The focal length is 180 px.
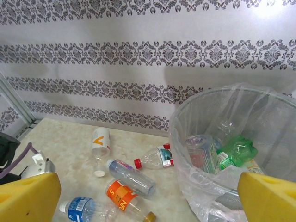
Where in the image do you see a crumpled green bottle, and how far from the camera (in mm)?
(237, 150), 411 mm

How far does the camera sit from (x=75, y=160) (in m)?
0.69

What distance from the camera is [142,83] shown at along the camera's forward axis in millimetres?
577

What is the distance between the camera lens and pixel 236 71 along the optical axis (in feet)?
1.49

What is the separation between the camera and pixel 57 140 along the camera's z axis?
0.78 metres

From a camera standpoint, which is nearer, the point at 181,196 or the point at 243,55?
the point at 243,55

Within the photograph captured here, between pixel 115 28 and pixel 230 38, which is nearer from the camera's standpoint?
pixel 230 38

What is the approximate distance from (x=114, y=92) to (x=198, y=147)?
40.0cm

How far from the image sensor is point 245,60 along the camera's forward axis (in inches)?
16.87

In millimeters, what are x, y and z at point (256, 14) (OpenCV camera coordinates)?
(219, -199, 363)

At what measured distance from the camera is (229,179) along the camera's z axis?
0.871ft

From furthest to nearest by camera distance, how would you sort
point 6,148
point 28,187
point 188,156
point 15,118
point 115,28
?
point 15,118 > point 115,28 > point 6,148 > point 188,156 > point 28,187

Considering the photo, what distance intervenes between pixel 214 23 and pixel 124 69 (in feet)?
0.92

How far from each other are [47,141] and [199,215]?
70.8cm

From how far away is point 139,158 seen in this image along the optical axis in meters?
0.60

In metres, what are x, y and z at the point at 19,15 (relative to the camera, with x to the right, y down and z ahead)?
(-0.392, -0.296, 0.547)

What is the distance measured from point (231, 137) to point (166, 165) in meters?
0.23

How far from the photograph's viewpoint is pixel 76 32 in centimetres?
52.8
